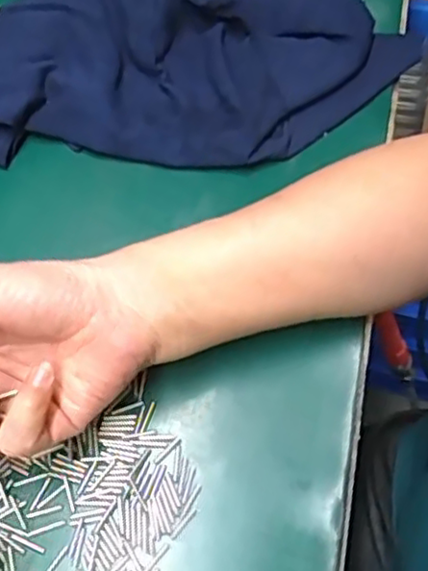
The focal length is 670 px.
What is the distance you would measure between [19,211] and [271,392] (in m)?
0.19

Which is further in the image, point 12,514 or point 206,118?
point 206,118

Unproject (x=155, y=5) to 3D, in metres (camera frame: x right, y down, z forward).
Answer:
(-0.039, -0.188, 0.433)

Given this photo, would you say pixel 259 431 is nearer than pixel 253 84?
Yes

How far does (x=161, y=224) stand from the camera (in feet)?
1.32

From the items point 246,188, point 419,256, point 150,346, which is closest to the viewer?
point 150,346

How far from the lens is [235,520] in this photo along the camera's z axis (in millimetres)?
326

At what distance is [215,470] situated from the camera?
33.5cm

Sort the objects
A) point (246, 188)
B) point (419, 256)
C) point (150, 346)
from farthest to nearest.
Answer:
point (246, 188) > point (419, 256) > point (150, 346)

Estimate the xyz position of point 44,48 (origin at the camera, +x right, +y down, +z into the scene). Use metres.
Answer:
(-0.108, -0.152, 0.410)

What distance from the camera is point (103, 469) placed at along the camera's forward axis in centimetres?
33.2

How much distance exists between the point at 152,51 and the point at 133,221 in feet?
0.39

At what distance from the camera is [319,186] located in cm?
33.0

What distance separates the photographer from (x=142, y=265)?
30.6cm

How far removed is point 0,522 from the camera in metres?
0.32

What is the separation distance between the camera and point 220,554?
12.64 inches

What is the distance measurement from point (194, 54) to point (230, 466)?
26.0cm

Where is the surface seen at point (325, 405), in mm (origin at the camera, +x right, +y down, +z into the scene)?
(56, 60, 348)

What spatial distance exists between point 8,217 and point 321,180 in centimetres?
19.3

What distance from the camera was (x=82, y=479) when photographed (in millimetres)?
331

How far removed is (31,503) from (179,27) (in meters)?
0.31

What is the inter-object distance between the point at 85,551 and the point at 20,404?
8.6 centimetres
